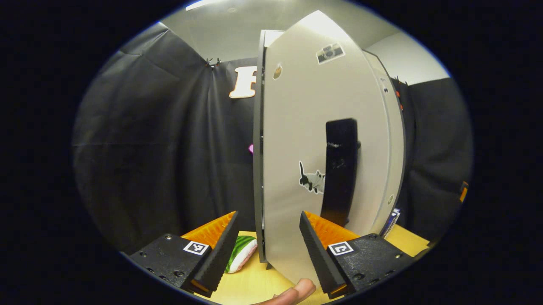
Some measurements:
A string stretched from pixel 216,171 to pixel 196,69 would measure 72.1 cm.
Measured point to point, pixel 217,186 and pixel 202,202 are 14.1 cm apart.
In camera coordinates, pixel 202,202 has a depth of 61.8 cm.
Pixel 216,171 appears at a camera distance of 73.3 cm.
